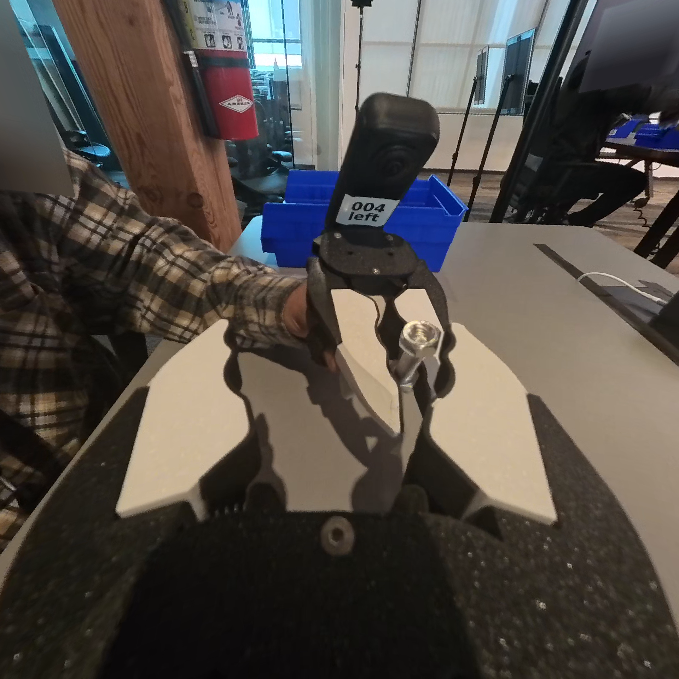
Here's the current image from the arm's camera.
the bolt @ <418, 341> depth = 13.2 centimeters
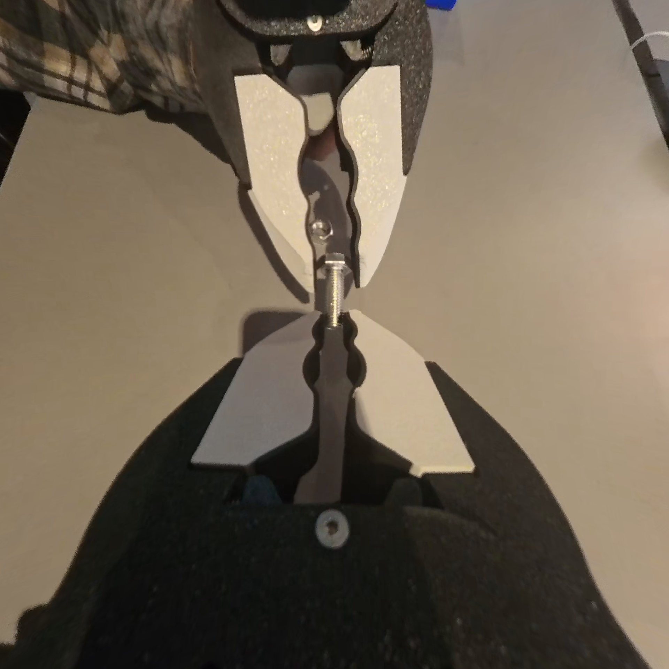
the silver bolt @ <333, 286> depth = 14.0 centimeters
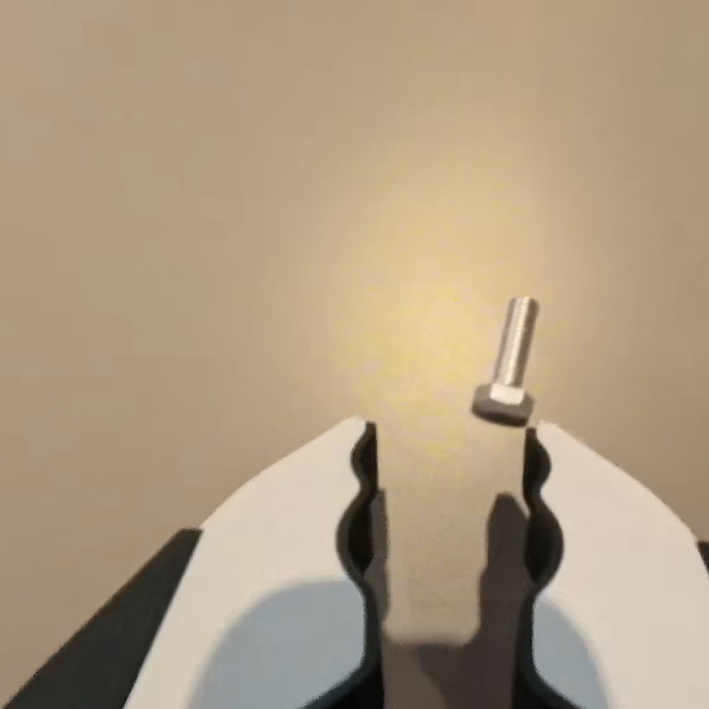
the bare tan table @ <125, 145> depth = 22.9 centimeters
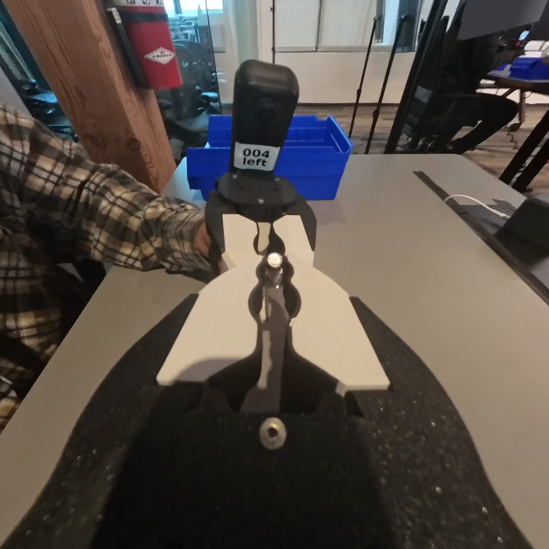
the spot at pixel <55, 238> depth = 34.0 centimeters
